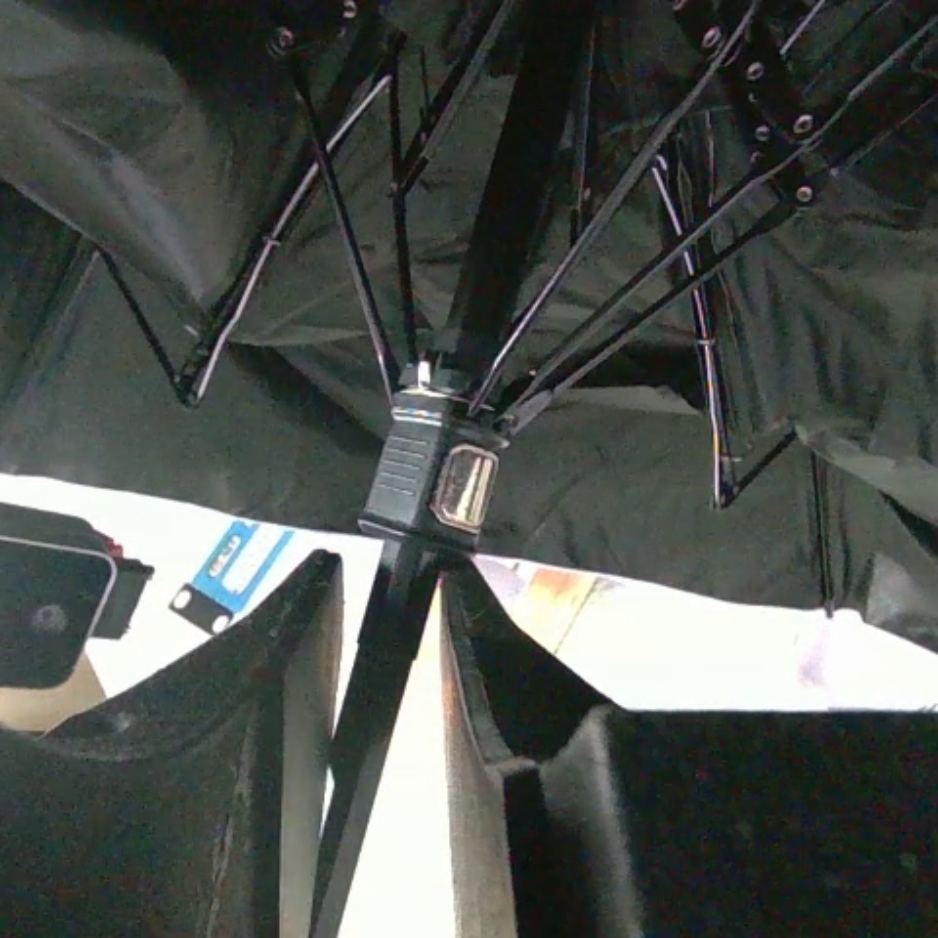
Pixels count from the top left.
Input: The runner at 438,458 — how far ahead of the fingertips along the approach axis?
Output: The runner at 438,458: 0.9 centimeters.
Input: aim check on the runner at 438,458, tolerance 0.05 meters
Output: Yes
